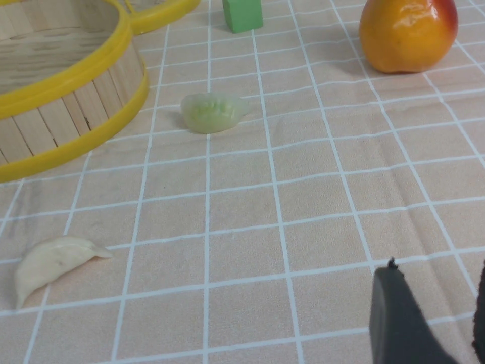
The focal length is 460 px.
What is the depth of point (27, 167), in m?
0.367
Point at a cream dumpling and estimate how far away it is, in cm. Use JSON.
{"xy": [53, 260], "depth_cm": 27.7}
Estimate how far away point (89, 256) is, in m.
0.287
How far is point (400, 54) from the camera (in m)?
0.384
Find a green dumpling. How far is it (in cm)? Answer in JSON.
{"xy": [212, 111], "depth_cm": 37.6}
